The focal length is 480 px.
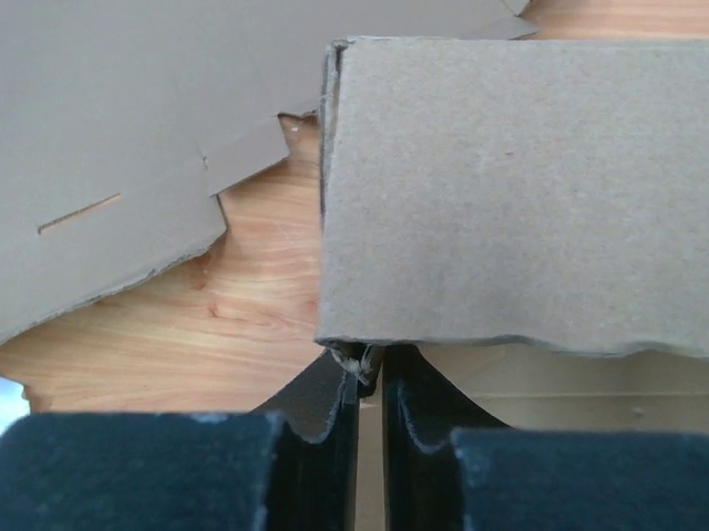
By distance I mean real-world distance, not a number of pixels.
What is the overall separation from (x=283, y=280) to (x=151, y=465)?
258 millimetres

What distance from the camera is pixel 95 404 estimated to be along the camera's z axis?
0.28 m

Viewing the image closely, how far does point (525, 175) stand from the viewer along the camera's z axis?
0.316 ft

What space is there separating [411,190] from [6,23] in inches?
18.59

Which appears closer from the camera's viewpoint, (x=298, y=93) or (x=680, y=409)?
(x=680, y=409)

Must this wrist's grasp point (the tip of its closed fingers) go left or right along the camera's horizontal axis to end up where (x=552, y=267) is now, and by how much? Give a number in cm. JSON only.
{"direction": "right", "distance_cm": 3.3}

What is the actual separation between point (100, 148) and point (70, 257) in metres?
0.08

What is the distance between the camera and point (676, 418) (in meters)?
0.22

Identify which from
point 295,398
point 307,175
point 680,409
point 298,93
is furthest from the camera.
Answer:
point 298,93

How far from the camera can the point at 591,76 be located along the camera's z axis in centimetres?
10.2

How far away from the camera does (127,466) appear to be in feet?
0.10

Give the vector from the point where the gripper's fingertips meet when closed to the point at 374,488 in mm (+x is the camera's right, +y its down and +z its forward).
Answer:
(5, 90, 82)

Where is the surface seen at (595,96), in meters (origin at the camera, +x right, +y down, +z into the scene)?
(0.052, -0.036, 0.101)

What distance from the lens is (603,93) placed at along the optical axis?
101 mm

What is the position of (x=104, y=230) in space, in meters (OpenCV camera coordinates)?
(-0.162, -0.023, 0.318)

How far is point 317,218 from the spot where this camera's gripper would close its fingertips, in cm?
16.0

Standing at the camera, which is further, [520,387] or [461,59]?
[520,387]

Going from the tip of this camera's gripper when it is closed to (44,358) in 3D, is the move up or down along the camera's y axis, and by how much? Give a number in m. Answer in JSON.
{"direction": "down", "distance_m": 0.037}

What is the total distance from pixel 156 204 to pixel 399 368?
266 mm

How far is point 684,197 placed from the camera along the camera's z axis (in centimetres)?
9.3

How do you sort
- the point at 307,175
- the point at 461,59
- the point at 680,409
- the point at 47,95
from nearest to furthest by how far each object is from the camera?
the point at 461,59 → the point at 680,409 → the point at 307,175 → the point at 47,95

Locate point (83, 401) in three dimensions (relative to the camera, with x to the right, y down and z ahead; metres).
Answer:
(-0.155, 0.078, 0.280)

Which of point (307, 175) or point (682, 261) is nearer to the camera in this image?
point (682, 261)

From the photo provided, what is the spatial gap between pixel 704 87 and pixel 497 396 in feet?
0.58

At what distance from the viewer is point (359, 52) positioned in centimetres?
10.7

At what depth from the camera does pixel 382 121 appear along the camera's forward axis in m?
0.10

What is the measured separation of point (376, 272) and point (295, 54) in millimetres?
302
